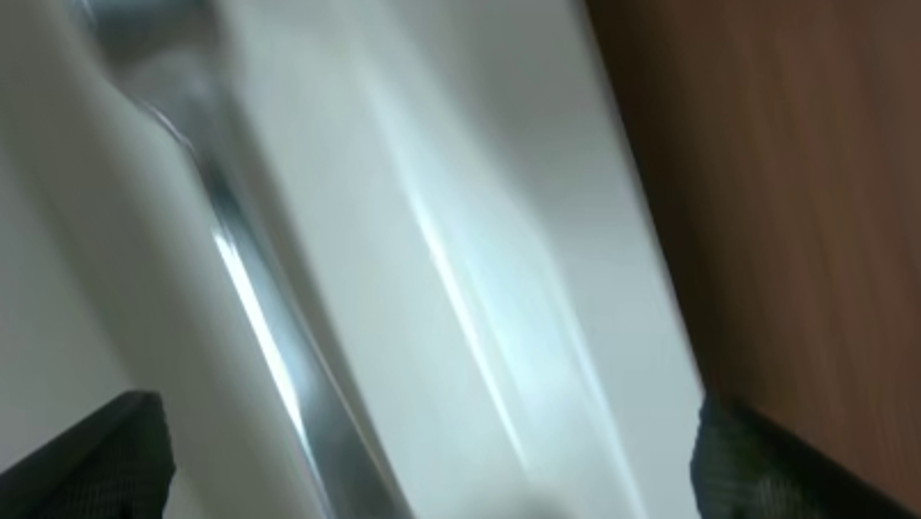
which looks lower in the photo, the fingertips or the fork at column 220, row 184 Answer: the fingertips
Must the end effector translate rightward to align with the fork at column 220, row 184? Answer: nope
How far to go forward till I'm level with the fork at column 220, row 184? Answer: 6.8 centimeters
